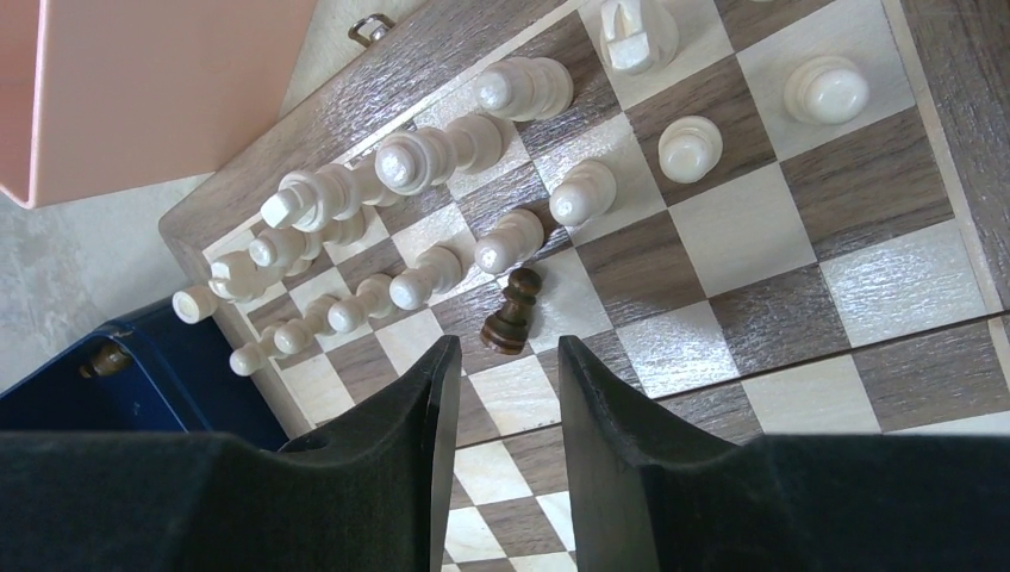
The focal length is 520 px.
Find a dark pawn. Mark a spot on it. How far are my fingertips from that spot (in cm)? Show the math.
Where the fingertips would meet: pixel (509, 347), depth ≈ 15.0 cm
Dark pawn: pixel (506, 324), depth ≈ 16.7 cm
Forward = object depth - fingertip depth = 16.7 - 15.0 = 1.7 cm
Right of the fingertips ≈ -0.1 cm
Down from the fingertips ≈ -0.5 cm
Distance = √(forward² + right² + down²) = √(1.7² + (-0.1)² + (-0.5)²) = 1.8 cm
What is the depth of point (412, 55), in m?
0.16
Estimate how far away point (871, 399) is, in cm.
14.8
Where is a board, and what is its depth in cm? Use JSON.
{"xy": [780, 291], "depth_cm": 14.6}
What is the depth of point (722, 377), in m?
0.16
